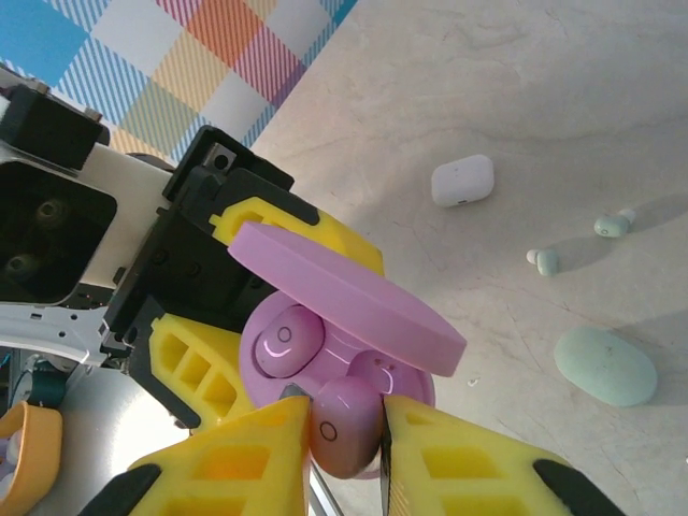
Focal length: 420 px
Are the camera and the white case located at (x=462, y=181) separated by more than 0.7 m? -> nope
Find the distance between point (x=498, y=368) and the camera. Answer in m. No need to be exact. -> 0.33 m
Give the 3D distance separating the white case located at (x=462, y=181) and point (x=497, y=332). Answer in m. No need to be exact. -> 0.14 m
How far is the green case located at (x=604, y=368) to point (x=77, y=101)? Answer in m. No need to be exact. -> 0.68 m
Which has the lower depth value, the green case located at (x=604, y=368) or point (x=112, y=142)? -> the green case located at (x=604, y=368)
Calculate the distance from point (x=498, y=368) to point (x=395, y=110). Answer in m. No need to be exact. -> 0.33 m
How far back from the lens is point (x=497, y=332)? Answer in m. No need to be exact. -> 0.34 m
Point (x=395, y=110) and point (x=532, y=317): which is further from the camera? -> point (x=395, y=110)
